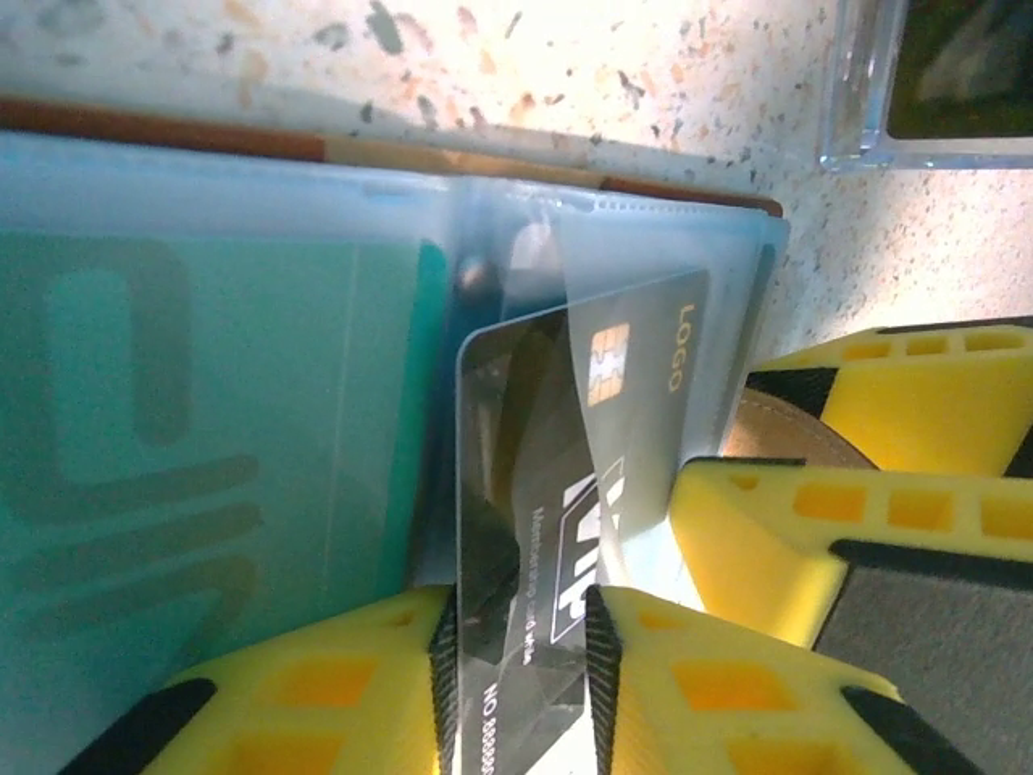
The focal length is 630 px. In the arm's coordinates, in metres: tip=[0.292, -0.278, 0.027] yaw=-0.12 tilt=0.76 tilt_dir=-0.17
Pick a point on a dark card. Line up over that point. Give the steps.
Dark card: pixel (557, 535)
Going straight down, the gripper lands at: (518, 612)
Gap right in the image ~ 0.009 m
Gap up in the image ~ 0.009 m
Image right, in the arm's axes = (cos(yaw), sin(yaw)) = (cos(-0.12), sin(-0.12)) = (0.993, -0.120)
Image up, in the arm's axes = (-sin(yaw), cos(yaw)) = (0.120, 0.993)
Move = gap right * image right + gap up * image up = 0.009 * (0.993, -0.120) + 0.009 * (0.120, 0.993) = (0.010, 0.008) m
Target = tip + move = (0.292, -0.278) + (0.010, 0.008) = (0.302, -0.270) m
Distance to move = sqrt(0.010**2 + 0.008**2) = 0.013 m
Already lined up (within 0.02 m)? 0.013 < 0.02, so yes
